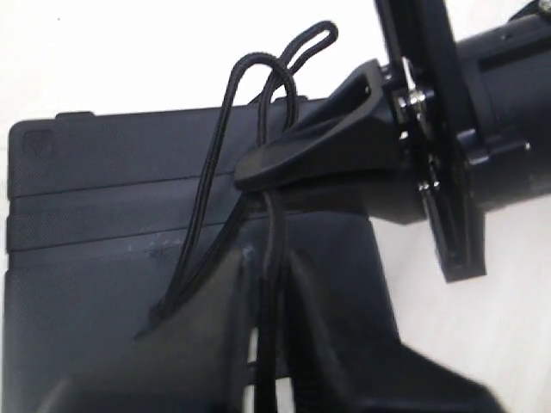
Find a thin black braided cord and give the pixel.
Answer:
[274,225]

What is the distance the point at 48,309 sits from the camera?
28.4 centimetres

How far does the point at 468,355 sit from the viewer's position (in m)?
0.38

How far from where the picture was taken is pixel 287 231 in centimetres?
32.3

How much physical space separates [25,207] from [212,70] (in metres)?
0.22

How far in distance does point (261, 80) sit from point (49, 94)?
198 mm

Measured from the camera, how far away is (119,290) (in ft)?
0.96

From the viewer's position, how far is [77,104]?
1.290 ft

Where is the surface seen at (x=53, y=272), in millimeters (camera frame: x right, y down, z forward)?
(-150, 58, 291)

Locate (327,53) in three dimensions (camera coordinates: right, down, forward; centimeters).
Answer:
(5.7, -14.4, 45.8)

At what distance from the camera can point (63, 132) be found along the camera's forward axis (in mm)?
321

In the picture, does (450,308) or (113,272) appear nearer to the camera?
(113,272)

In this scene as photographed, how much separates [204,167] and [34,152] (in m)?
0.12

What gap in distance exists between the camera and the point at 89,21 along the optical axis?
16.67 inches

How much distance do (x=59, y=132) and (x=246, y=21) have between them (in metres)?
0.23

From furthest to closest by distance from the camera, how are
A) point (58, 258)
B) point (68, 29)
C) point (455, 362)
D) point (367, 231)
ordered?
1. point (68, 29)
2. point (455, 362)
3. point (367, 231)
4. point (58, 258)

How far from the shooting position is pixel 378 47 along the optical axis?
1.541ft
